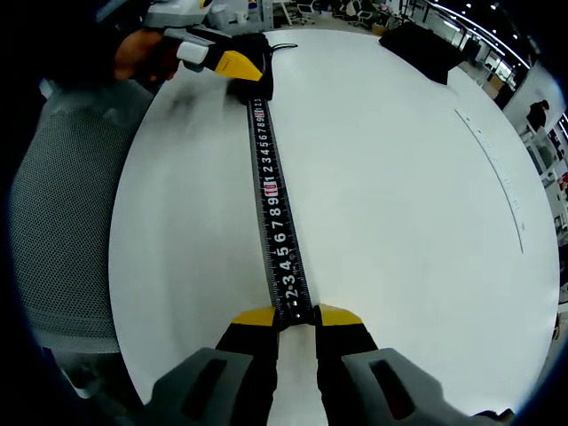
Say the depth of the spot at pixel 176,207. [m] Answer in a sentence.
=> Seen from the camera, the spot at pixel 176,207 lies at a depth of 0.157 meters.
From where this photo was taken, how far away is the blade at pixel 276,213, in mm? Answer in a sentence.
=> The blade at pixel 276,213 has a depth from the camera of 139 millimeters.
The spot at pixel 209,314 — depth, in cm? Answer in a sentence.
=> From the viewpoint of this photo, the spot at pixel 209,314 is 12.5 centimeters away.
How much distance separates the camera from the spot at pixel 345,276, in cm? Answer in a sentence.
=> The range from the camera to the spot at pixel 345,276 is 13.4 centimeters.
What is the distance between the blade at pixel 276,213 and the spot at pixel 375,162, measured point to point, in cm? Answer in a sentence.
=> The distance of the blade at pixel 276,213 from the spot at pixel 375,162 is about 11.1 centimeters.
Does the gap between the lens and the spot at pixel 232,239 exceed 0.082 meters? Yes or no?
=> yes
